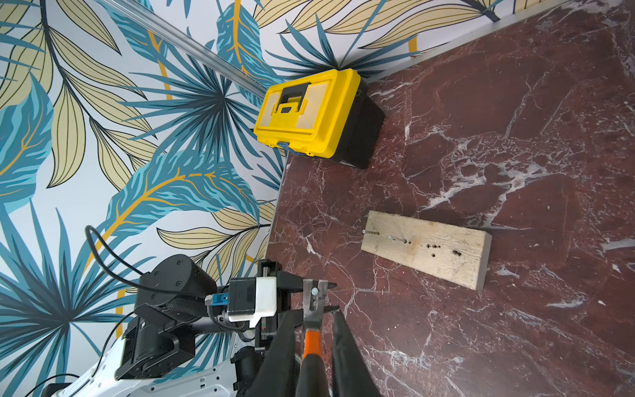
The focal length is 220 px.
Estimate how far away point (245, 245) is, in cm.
84.1
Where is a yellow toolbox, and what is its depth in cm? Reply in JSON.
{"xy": [318, 117], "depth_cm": 44.9}
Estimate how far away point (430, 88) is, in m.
0.479
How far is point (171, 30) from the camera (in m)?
0.647
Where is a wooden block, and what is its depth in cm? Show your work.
Location: (444, 250)
Edge pixels: (421, 270), (431, 221)
Size in the image = √((431 - 421)² + (270 - 221)²) = 50 px
Physical size ≈ 7.8 cm
Depth = focal length · physical size / size in the image = 220 · 7.8 / 50 = 34.3 cm
